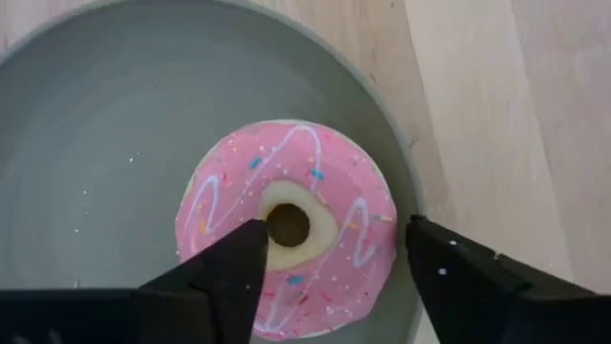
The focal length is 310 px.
Input: Quick one: lateral offset from the jaws to the pink donut (inches)?
Output: left by 1.9 inches
Input: How much further along its pointing direction must the tool tip go to reach the level of the pink donut (inches)?
Output: 0.9 inches
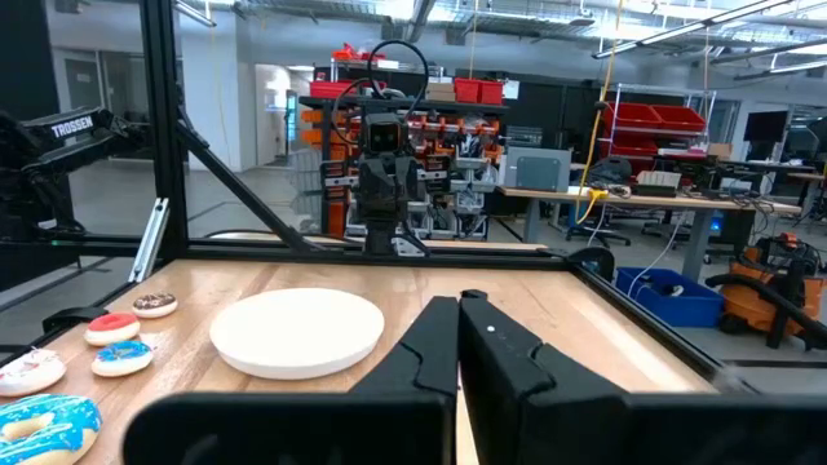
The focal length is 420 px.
Input: Quick one: lateral offset from the jaws to the blue-sprinkled donut at (67, 413) (inches)?
Output: left by 10.5 inches
Input: How much further along its pointing direction must the tool tip go to reach the level of the blue-sprinkled donut at (67, 413) (inches)?
Output: 5.6 inches
